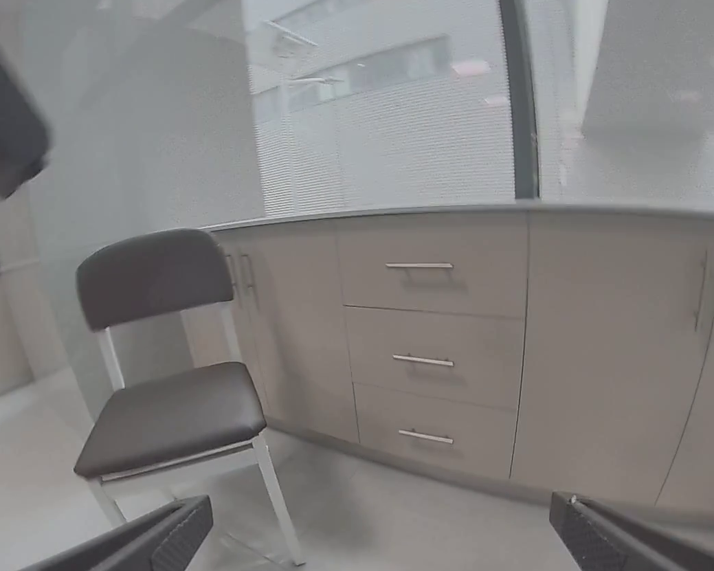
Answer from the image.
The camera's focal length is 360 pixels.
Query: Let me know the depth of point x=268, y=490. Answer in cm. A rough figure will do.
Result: 66
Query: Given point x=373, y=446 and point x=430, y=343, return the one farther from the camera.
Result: point x=373, y=446
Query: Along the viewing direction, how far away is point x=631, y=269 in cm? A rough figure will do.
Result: 55
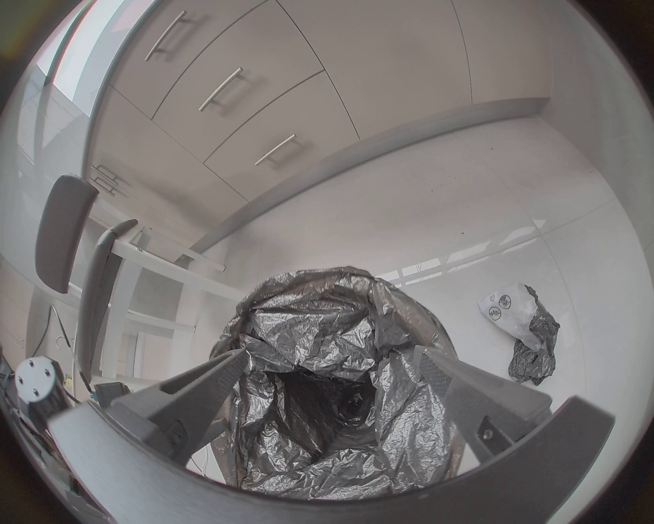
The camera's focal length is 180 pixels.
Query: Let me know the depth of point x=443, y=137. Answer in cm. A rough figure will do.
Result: 46
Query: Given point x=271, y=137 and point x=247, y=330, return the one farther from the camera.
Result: point x=271, y=137
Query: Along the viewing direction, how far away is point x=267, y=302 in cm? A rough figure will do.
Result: 14
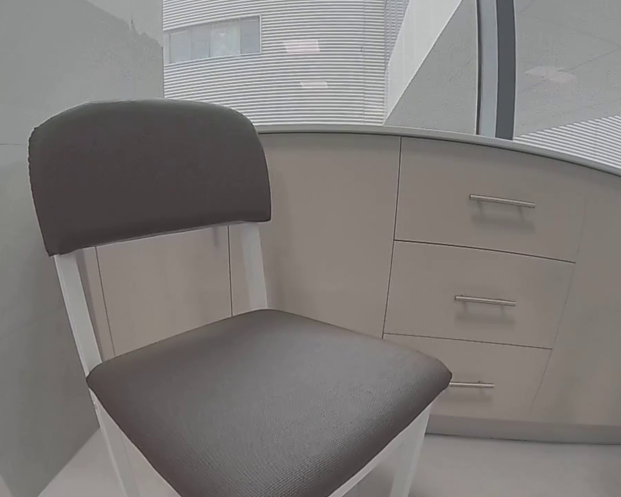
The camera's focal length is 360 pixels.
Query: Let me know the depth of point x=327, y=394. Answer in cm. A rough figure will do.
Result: 36
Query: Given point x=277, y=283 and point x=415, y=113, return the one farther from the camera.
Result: point x=415, y=113
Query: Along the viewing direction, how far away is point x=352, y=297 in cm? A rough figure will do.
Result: 85
